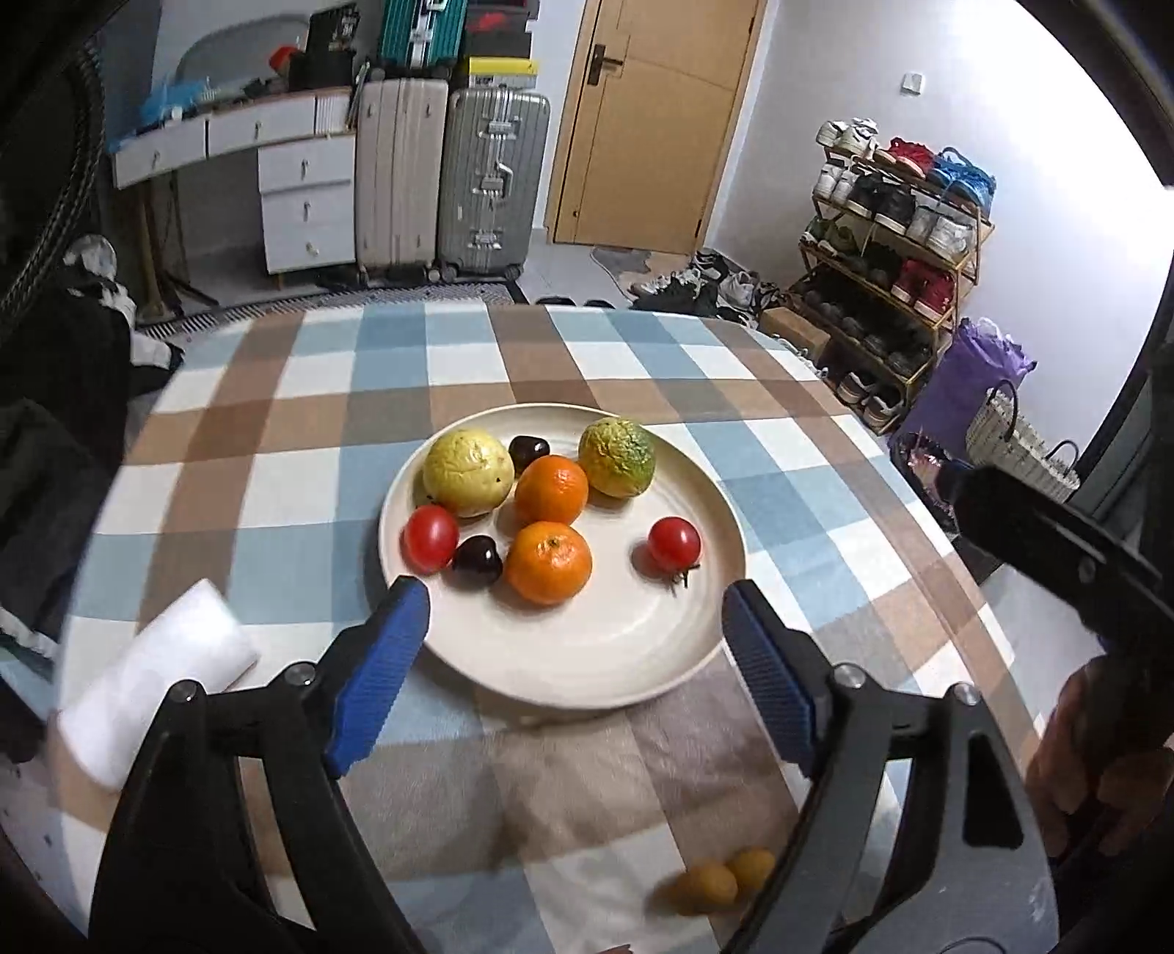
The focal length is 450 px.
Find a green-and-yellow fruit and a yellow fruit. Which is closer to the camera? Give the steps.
Green-and-yellow fruit: at (617, 457), depth ≈ 29.0 cm
Yellow fruit: at (468, 472), depth ≈ 25.3 cm
Comparison: 25.3 < 29.0
Closer to the camera: yellow fruit
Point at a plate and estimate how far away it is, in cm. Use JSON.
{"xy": [588, 661], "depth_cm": 22.7}
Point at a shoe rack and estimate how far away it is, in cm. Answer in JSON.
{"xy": [888, 243], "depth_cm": 132.6}
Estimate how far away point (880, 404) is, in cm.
144.7
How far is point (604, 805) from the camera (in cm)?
17.2
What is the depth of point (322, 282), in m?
1.534
